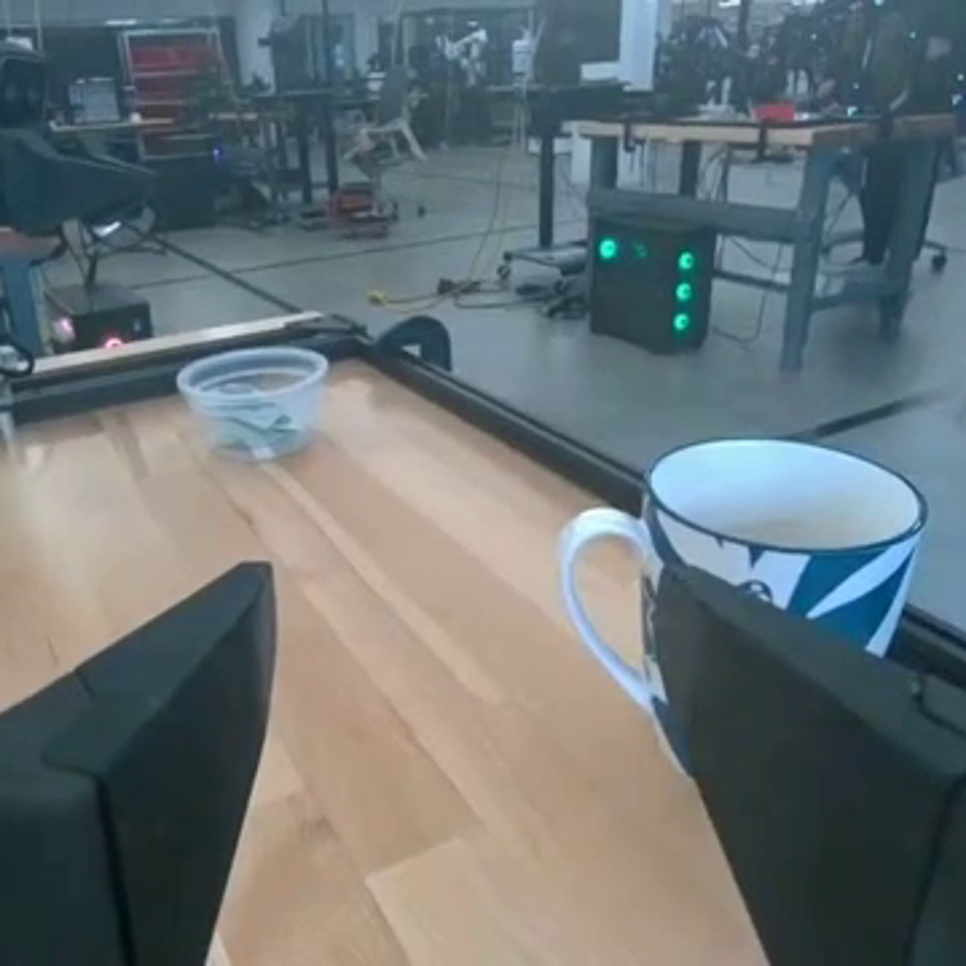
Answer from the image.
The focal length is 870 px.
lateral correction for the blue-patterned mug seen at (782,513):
right
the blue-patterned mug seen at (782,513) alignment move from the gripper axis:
5.4 inches right; 2.7 inches down
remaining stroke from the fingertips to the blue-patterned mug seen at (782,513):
8.0 inches
